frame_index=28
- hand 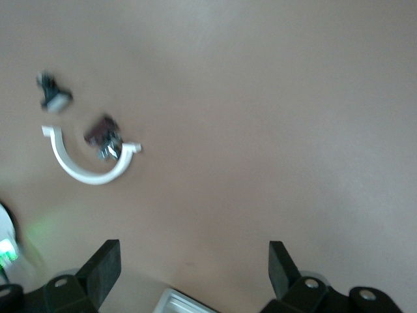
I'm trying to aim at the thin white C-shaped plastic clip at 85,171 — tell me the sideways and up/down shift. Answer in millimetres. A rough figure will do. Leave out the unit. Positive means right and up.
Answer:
-250, 6
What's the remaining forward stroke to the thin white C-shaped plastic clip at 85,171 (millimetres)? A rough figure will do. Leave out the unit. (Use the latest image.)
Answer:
357
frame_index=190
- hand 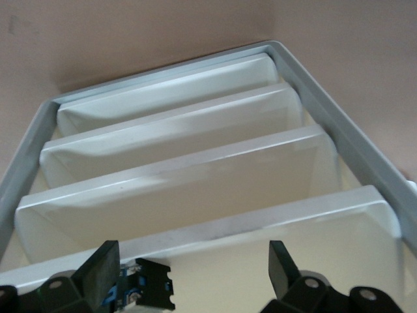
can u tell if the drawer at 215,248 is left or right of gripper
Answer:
right
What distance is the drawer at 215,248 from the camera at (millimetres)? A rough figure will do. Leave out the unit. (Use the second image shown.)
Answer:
155
